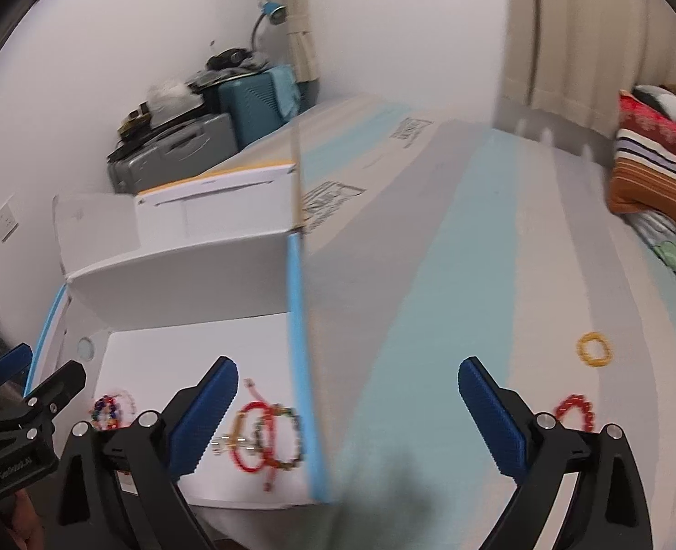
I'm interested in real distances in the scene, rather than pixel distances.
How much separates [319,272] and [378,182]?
0.327 metres

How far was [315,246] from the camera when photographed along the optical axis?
0.444 m

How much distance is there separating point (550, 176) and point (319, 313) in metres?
0.819

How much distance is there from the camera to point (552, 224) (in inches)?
19.17

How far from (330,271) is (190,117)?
2.847 ft

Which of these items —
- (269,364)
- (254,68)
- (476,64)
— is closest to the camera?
(269,364)

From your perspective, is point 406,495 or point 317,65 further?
point 317,65

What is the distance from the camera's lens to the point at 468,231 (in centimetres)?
46.3

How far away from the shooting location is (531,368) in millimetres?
261

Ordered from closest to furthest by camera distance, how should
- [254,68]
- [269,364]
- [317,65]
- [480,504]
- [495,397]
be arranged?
[495,397] < [480,504] < [269,364] < [254,68] < [317,65]

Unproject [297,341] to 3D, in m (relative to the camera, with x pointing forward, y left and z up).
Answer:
(0.183, 0.027, -0.044)

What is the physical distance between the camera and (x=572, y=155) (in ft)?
2.425

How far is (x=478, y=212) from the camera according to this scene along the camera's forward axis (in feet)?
1.680

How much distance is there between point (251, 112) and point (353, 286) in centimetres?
91.0

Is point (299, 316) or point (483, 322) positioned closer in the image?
point (299, 316)

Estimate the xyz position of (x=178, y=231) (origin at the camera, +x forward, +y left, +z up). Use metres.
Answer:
(0.471, 0.305, 0.084)

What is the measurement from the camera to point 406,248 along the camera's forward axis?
43.3 centimetres

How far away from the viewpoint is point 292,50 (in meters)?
0.913

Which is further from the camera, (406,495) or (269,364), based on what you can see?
(269,364)

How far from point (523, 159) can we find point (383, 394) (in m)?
0.881

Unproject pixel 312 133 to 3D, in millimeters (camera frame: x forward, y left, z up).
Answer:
(876, 92, 484)

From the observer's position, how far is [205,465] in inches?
8.34

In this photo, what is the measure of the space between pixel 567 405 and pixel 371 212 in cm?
44.8
